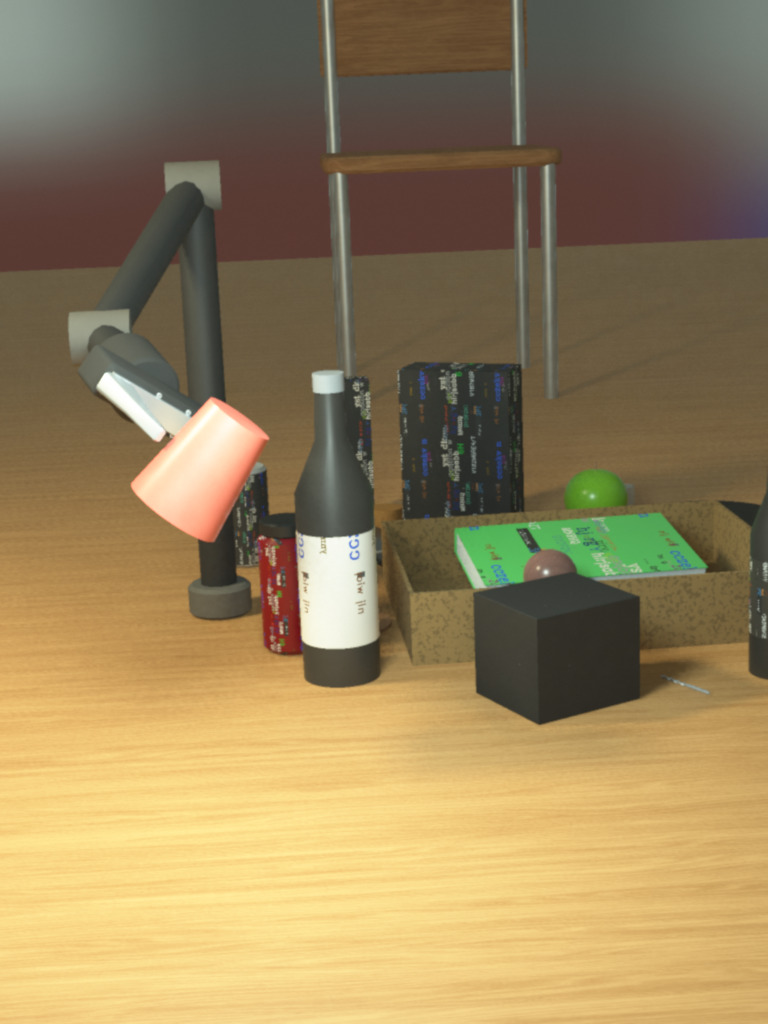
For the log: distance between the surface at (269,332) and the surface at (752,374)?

1.39 meters

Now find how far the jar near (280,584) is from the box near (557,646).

0.33 meters

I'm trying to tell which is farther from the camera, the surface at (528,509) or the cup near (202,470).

The surface at (528,509)

